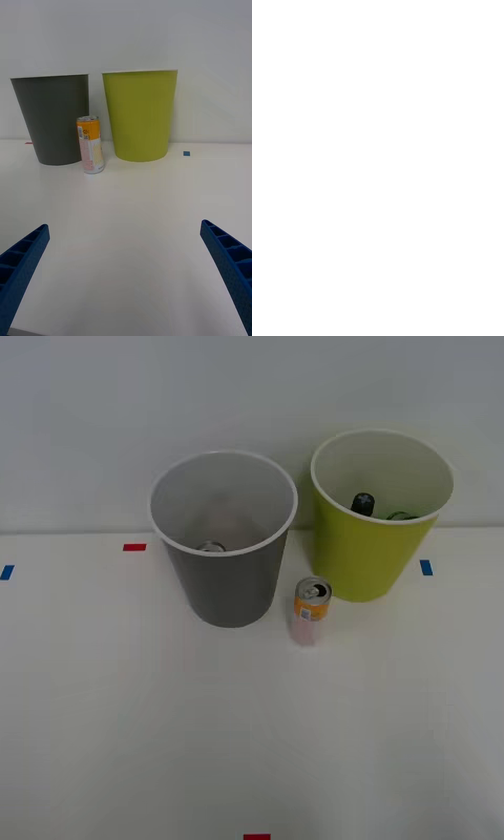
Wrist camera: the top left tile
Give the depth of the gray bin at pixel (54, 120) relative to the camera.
20.0 in
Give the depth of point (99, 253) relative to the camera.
11.2 in
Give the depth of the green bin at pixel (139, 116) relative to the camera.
20.0 in
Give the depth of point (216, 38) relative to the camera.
21.9 in
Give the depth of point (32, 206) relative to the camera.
15.5 in
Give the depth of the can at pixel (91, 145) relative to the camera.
18.9 in
